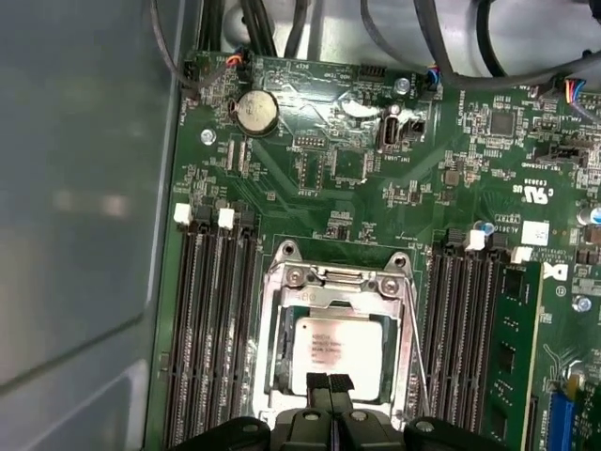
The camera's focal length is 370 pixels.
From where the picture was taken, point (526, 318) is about 0.157 m away.
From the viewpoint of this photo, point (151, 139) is 0.167 m away.
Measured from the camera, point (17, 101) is 0.090 m away.
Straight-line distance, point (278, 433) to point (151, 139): 0.132 m.
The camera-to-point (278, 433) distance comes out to 0.101 m.
